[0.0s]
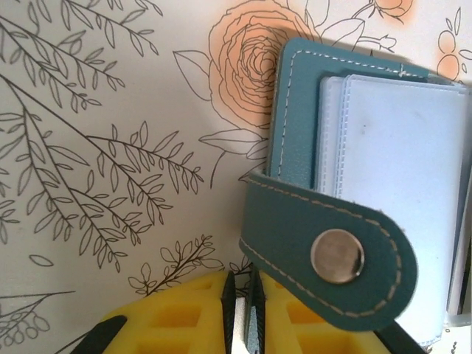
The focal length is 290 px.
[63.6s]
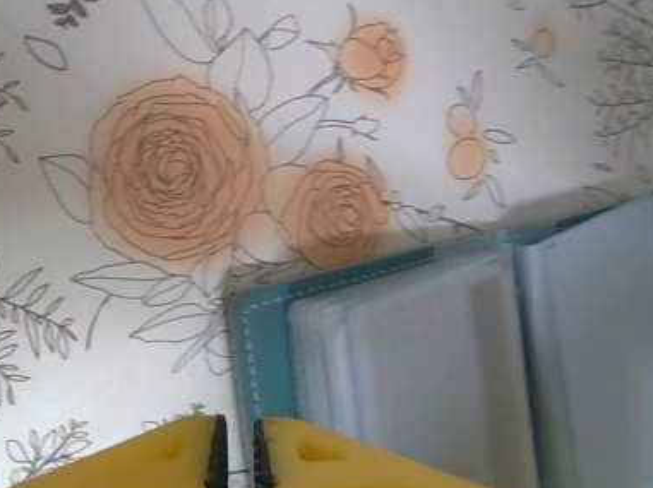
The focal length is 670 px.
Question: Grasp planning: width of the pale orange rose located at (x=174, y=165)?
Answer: Around 0.039 m across.

